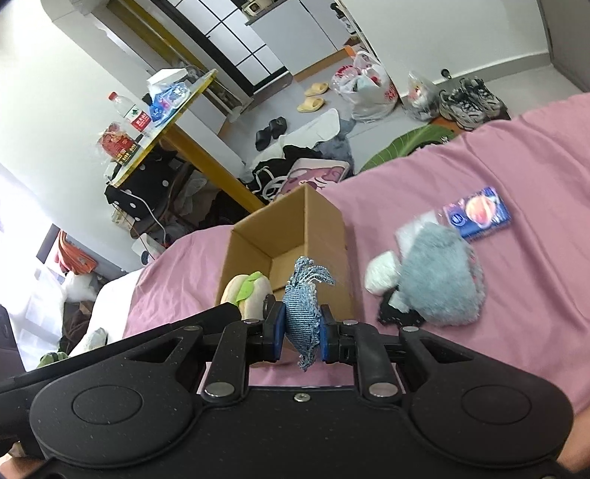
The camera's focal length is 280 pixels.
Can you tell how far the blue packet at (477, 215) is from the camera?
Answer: 10.1 inches or so.
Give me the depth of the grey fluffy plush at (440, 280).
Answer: 8.2 inches.
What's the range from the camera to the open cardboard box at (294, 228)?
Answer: It's about 16.0 inches away.
